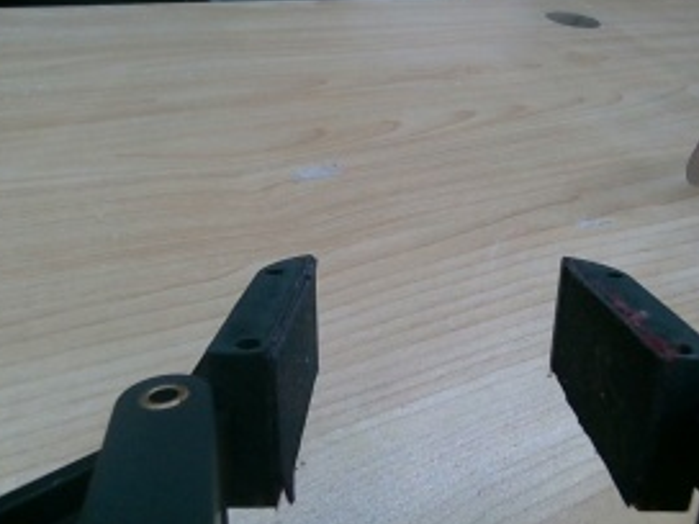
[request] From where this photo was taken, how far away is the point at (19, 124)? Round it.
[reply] roughly 28 cm
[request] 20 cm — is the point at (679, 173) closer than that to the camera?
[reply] no
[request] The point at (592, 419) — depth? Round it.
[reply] roughly 9 cm
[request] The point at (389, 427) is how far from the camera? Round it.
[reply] roughly 15 cm
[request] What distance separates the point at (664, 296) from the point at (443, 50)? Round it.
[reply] roughly 27 cm
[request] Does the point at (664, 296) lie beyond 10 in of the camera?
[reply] no
